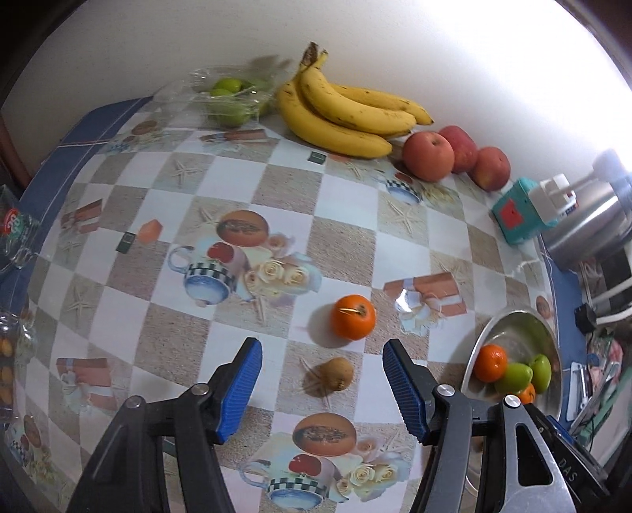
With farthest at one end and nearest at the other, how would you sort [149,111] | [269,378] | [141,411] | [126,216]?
[149,111], [126,216], [269,378], [141,411]

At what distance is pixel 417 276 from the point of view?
0.232m

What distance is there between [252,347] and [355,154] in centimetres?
26.0

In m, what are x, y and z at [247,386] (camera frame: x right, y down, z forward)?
(-0.031, 0.047, 0.093)

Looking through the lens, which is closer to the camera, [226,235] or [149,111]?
[226,235]

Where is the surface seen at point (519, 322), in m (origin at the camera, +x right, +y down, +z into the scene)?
(0.243, 0.055, 0.218)

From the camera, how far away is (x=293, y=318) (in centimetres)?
19.9

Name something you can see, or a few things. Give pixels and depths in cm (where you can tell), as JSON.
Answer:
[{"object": "checkered oilcloth", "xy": [347, 244], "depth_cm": 23.0}, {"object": "plain white wall", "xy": [394, 47]}]

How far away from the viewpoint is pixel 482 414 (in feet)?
0.203

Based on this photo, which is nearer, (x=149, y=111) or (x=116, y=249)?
(x=116, y=249)

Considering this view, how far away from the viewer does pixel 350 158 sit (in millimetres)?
281

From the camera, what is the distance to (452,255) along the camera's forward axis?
250 millimetres

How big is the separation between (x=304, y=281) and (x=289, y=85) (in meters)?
0.254

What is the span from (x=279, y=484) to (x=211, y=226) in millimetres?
241

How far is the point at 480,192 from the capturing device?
0.318m

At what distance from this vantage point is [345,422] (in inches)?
6.81

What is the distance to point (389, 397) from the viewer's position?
186mm

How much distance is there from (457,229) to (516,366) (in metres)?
0.179
